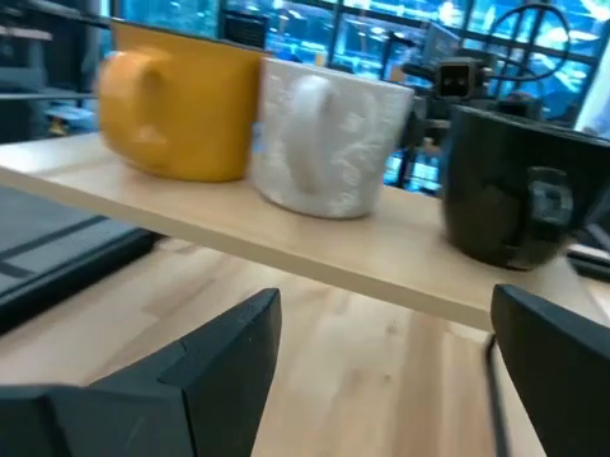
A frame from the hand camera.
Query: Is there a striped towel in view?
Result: no
Query: How much distance separates the camera from the yellow-orange mug?
Result: It's 10.5in away.
Query: i need the depth for the spot at (453,152)
Result: 9.9in, roughly.
Query: I'd like the distance from the camera to the spot at (27,316).
Result: Looks like 14.1in.
